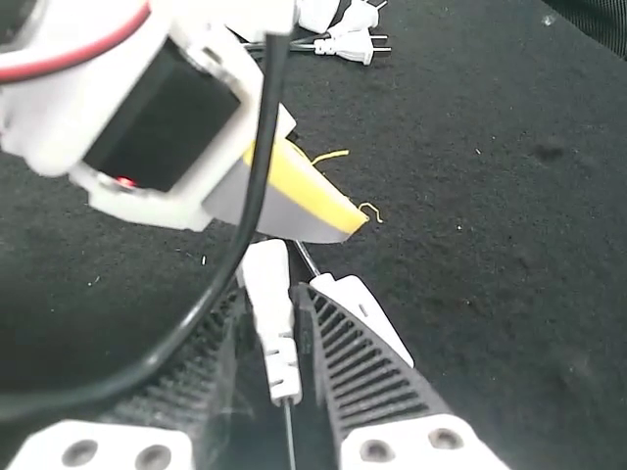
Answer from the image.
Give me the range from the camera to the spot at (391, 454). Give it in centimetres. 7.4cm.
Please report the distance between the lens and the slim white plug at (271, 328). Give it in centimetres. 12.4cm.
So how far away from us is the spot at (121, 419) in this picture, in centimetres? 8.2cm.
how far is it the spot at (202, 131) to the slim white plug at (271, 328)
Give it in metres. 0.059m.
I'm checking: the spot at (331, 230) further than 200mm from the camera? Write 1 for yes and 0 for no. 0
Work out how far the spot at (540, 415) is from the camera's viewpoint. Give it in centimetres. 20.2cm.
